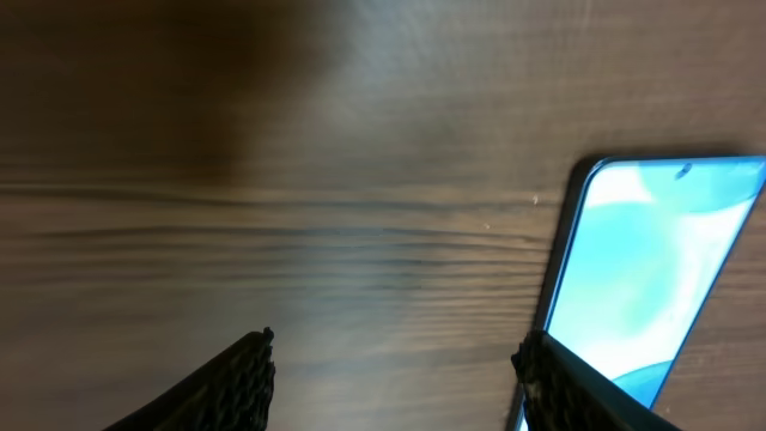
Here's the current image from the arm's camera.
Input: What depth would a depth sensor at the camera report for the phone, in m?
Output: 0.140
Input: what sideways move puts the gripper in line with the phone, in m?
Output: 0.099 right
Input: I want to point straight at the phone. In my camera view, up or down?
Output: up
